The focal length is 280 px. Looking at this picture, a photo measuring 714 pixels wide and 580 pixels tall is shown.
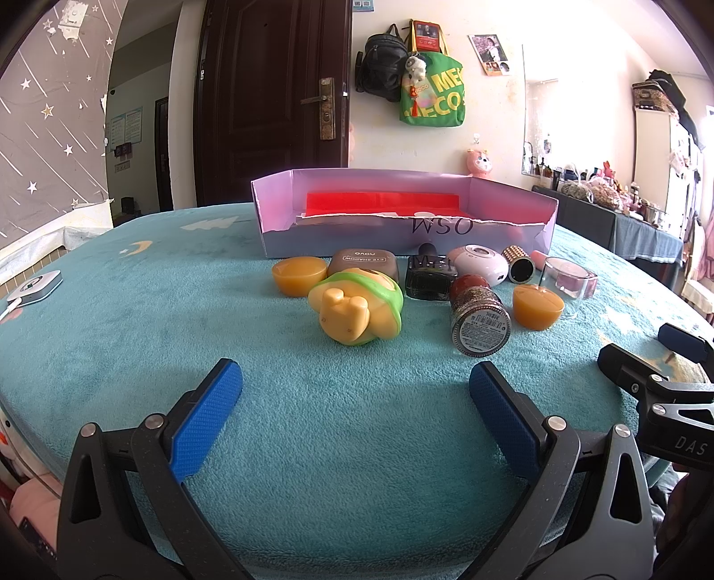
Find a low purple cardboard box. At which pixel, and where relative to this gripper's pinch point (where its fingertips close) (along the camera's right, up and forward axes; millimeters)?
(338,243), offset (-13, 69, 96)

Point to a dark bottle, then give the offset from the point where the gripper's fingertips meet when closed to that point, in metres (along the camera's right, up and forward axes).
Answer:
[428, 279], offset (0.046, 0.038, 0.039)

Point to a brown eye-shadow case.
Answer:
[363, 263]

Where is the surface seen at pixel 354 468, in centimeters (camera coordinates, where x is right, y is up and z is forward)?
(0.0, -5.9, 7.4)

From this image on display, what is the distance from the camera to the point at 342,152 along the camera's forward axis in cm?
96.7

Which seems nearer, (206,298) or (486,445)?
(486,445)

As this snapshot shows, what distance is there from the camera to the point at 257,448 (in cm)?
7.9

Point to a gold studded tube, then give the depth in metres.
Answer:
(520,266), 0.194 metres

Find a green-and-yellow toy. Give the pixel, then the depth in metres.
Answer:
(357,305), 0.114 metres

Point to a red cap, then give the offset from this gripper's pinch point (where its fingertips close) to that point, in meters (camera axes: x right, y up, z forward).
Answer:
[468,284], offset (0.064, 0.035, 0.016)

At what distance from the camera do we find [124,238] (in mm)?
330

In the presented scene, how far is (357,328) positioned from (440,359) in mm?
44

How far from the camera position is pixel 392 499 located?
0.209 feet

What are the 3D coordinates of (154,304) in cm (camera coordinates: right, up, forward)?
(-14.3, -1.4, 15.9)

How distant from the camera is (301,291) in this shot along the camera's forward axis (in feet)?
0.571

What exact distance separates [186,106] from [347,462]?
1646mm

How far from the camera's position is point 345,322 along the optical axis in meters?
0.116

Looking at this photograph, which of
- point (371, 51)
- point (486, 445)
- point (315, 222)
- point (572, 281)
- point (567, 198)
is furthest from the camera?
point (567, 198)

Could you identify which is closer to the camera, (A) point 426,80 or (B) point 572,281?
(B) point 572,281

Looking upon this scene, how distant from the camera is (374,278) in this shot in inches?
5.00

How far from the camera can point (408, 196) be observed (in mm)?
421

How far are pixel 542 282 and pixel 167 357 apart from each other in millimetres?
236
